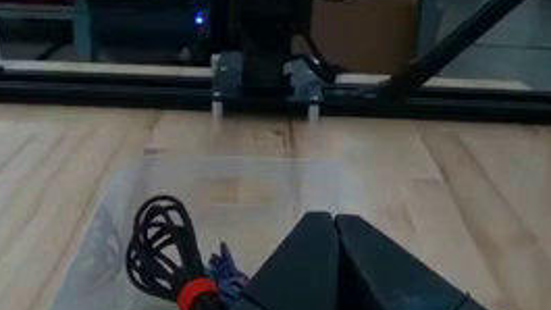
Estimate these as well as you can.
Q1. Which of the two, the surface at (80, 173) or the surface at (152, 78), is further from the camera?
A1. the surface at (152, 78)

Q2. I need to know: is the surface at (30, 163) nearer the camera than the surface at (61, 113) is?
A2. yes

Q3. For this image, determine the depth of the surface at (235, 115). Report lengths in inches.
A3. approx. 30.1 in

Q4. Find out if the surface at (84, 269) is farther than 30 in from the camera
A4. no

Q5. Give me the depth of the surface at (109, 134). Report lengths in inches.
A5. approx. 27.2 in

